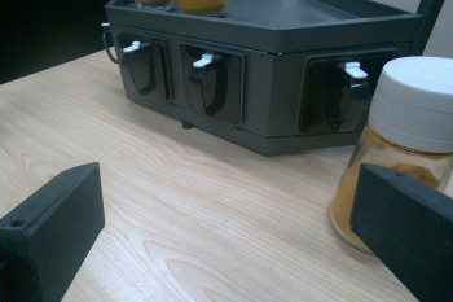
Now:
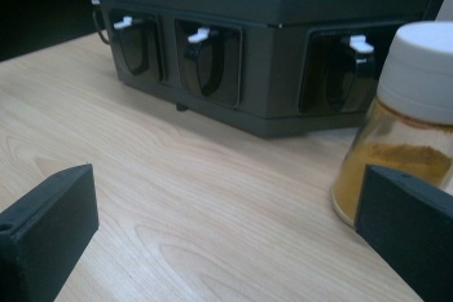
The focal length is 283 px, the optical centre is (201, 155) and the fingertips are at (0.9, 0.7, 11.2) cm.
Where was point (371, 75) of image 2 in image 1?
[366, 97]
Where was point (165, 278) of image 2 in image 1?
[172, 292]
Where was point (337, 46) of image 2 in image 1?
[333, 70]
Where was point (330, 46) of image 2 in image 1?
[327, 70]
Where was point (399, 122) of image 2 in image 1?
[389, 148]
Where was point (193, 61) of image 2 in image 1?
[198, 84]
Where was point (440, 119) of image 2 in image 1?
[425, 148]
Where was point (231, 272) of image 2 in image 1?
[234, 287]
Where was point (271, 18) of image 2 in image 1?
[270, 47]
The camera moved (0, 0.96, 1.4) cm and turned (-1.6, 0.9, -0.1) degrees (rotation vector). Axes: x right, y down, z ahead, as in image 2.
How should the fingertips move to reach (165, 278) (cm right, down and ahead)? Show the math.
Same point in image 1: (172, 292)
Lens distortion: small
Corrected for the turn = (172, 292) rotated by (1.6, -0.9, 0.1) degrees = (168, 283)
Disparity in y = 283 - 278 = 5 px, too small to triangulate
Estimated depth ≈ 17.9 cm
Right of the camera = (x - centre x) × depth / focal length = (165 - 201) × 17.9 / 283 = -2.3 cm
Down from the camera = (y - centre y) × depth / focal length = (278 - 155) × 17.9 / 283 = 7.8 cm
Offset = (right, down, depth) - fingertips = (-2.3, 7.8, 17.9) - (0.9, 0.7, 11.2) = (-3.2, 7.1, 6.7) cm
If I closed now, would that point be between the fingertips? no
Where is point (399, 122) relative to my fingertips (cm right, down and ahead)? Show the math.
Same point in image 1: (389, 148)
Lens distortion: small
Corrected for the turn = (389, 148) rotated by (1.6, -0.9, 0.1) degrees = (383, 141)
Disparity in y = 141 - 122 = 19 px
Pixels from centre = 141 - 155 = -14 px
Depth = (focal length × move down - pixels from centre × move ahead) / disparity = (283 × 0.96 - (-14) × 1.4) / 19 = (271.68 - (-19.6)) / 19 = 291.28 / 19 = 15.3 cm
Right of the camera = (x - centre x) × depth / focal length = (399 - 201) × 15.3 / 283 = 10.7 cm
Down from the camera = (y - centre y) × depth / focal length = (122 - 155) × 15.3 / 283 = -1.8 cm
Offset = (right, down, depth) - fingertips = (10.7, -1.8, 15.3) - (0.9, 0.7, 11.2) = (9.8, -2.5, 4.1) cm
If I closed now, would that point be between the fingertips? no
